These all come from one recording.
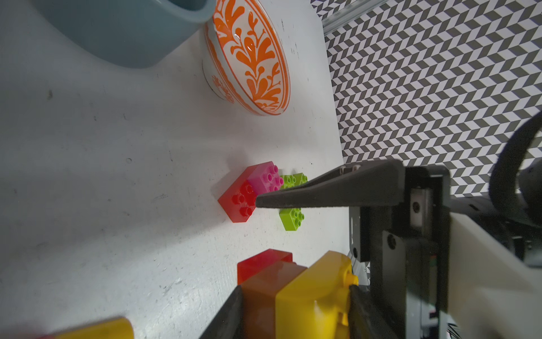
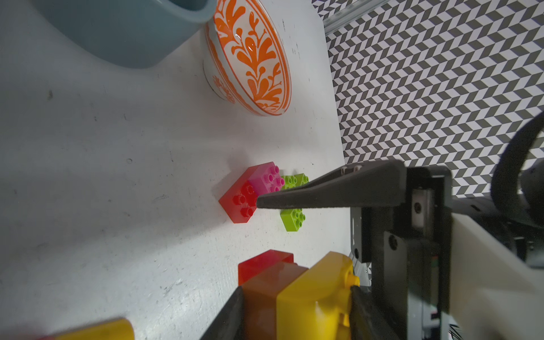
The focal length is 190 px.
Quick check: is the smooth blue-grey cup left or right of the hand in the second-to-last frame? left
